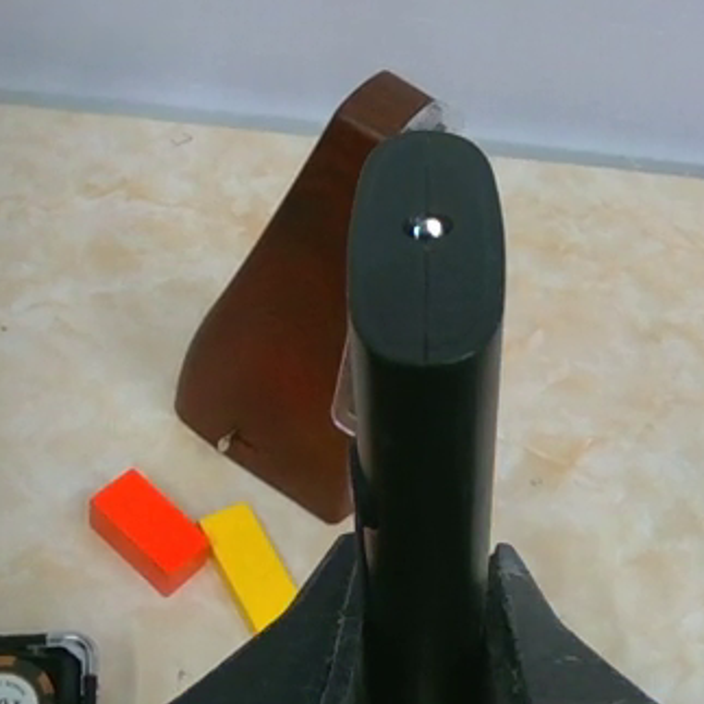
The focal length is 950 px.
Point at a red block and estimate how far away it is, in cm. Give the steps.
Location: (155, 537)
Opposite edges: (104, 488), (193, 572)
Size in the image = sqrt((193 - 104)**2 + (572 - 488)**2) = 122 px
Actual size ~ 5.4 cm
Distance = focal length * actual size / size in the image = 950 * 5.4 / 122 = 42.0 cm
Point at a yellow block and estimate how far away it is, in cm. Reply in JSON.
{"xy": [245, 554], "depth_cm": 42.9}
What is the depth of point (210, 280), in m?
0.529
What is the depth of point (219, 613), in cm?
42.5
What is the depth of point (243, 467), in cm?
46.7
